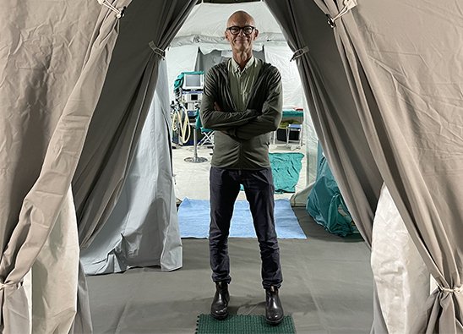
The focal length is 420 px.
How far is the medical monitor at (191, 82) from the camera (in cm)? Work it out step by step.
Opposite edges: (183, 81), (203, 81)
Physical size ≈ 27.5 cm
Size in the image = 203 - 183 = 20 px
Depth = focal length · physical size / size in the image = 420 · 27.5 / 20 = 577.5 cm
